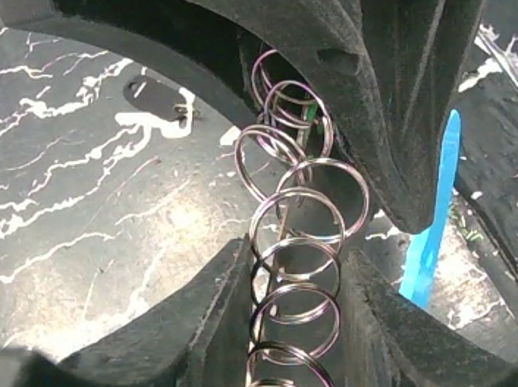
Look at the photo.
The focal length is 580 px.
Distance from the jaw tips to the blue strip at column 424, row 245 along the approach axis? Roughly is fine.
I'd say 4 centimeters.
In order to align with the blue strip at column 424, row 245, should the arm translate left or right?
Right, that's it.
